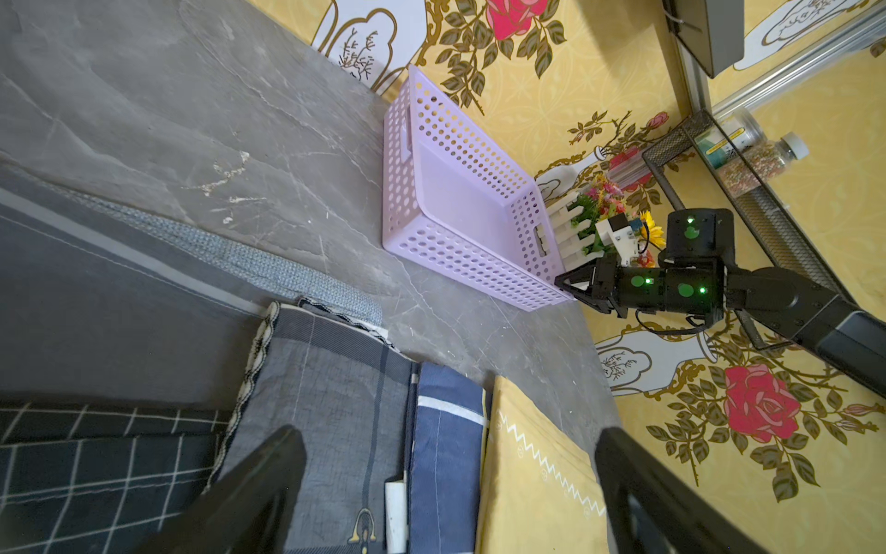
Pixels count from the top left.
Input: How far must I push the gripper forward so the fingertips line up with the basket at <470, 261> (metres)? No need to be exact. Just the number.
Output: 0.29
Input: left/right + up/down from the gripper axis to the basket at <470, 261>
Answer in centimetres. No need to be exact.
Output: 3 right, then 8 down
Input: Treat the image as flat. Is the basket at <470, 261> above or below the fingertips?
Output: above
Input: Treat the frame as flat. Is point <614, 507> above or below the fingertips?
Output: below
